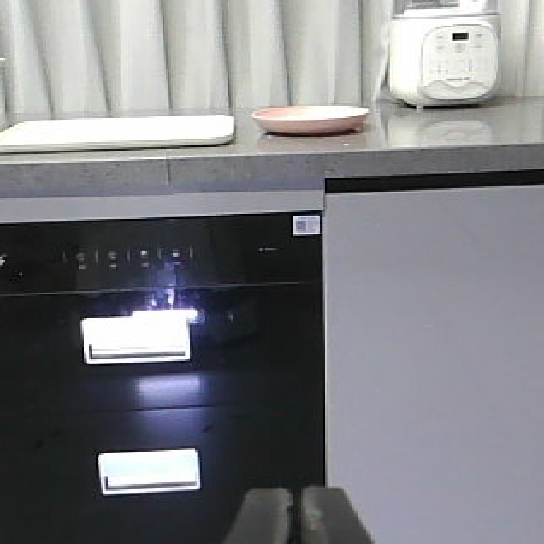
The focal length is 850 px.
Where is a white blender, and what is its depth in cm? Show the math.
Position in the image: (443, 28)
Edge pixels: (390, 31), (498, 31)
Size in the image = 498 - 390 = 108 px
Physical size: about 20.3 cm
Depth = focal length * physical size / size in the image = 850 * 20.3 / 108 = 159.8 cm
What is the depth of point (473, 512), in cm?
148.1
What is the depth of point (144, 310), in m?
1.314
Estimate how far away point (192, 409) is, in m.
1.382
